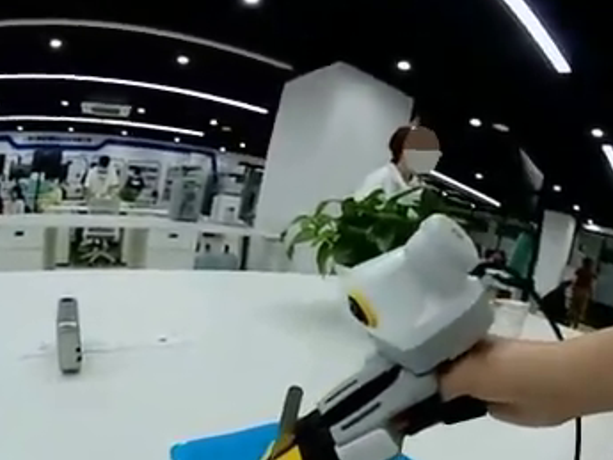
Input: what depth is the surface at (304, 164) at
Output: Roughly 10.8 ft
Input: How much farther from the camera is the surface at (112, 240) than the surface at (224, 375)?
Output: Roughly 13.4 ft
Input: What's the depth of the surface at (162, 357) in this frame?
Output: Roughly 1.6 ft
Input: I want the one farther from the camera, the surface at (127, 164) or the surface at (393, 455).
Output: The surface at (127, 164)
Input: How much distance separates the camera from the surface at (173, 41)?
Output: Roughly 11.6 ft
